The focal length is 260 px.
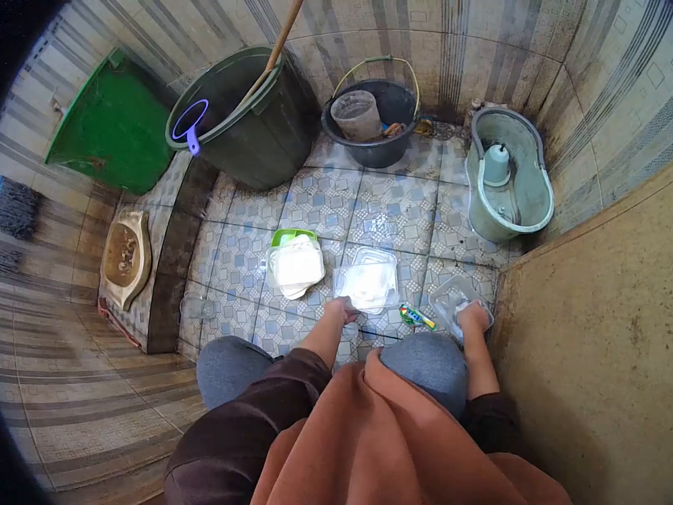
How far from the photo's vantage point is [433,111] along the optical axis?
2.493 feet

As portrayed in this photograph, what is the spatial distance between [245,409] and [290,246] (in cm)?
57.1

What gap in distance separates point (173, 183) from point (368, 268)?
820 millimetres

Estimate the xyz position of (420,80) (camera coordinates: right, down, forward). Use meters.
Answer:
(0.241, -0.538, 0.641)

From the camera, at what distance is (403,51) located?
547 millimetres

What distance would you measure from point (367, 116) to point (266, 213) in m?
0.48

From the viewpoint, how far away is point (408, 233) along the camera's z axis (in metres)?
0.75

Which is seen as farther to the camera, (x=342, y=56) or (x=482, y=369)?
(x=342, y=56)

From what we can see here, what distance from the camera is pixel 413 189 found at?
774 mm

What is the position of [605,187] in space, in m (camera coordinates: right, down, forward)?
(0.461, -0.124, 0.252)

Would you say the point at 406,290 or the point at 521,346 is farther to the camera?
the point at 406,290

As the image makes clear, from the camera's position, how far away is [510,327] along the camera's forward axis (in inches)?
17.35

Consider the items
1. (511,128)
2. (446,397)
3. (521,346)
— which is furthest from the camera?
(511,128)

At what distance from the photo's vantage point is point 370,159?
0.81 m

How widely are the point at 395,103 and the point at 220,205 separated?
30.06 inches

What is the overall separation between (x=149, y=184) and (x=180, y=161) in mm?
209

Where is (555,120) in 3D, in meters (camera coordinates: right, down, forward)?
(0.578, -0.376, 0.444)

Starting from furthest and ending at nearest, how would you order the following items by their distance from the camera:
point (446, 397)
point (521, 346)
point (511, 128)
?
point (511, 128) → point (521, 346) → point (446, 397)

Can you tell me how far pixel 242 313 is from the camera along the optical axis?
2.783 ft

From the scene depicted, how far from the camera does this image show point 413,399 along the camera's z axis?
0.27 m

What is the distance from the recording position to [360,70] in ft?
2.21

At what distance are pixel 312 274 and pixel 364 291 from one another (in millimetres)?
151
